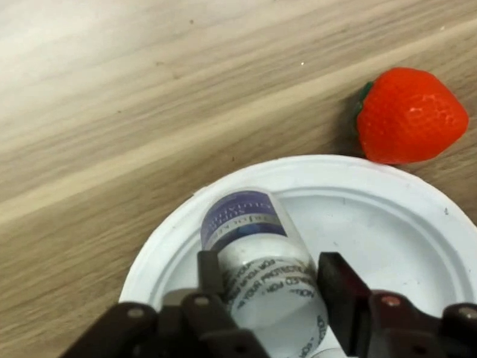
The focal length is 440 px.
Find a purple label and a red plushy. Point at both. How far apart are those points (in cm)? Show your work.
Purple label: at (245, 223), depth ≈ 18.3 cm
Red plushy: at (411, 117), depth ≈ 19.5 cm
Gap in the image plane ≈ 8.8 cm
Depth gap = 19.5 − 18.3 = 1.2 cm
Distance = √(gap in the image plane² + depth gap²) = √(8.8² + 1.2²) = 8.9 cm
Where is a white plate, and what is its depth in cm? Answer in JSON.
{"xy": [382, 258], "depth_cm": 25.6}
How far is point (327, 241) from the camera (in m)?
0.252
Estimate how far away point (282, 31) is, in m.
0.224
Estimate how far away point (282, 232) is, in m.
0.178
